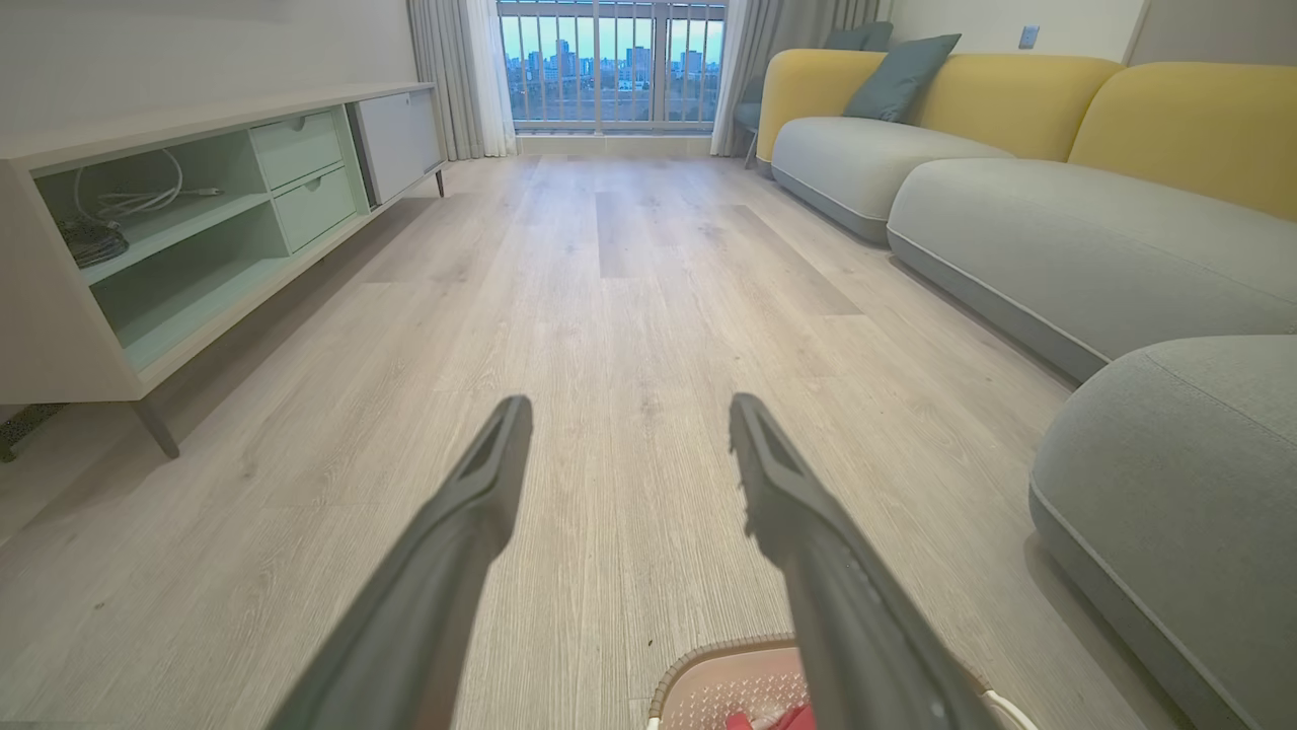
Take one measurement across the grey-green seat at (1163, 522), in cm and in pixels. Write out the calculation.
True size ≈ 38.2 cm
Opposite edges: (1163, 343), (1163, 685)
Apparent size = 685 − 343 = 342 px
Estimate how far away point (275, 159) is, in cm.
111.8
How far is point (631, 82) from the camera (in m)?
3.788
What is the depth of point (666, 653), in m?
0.595
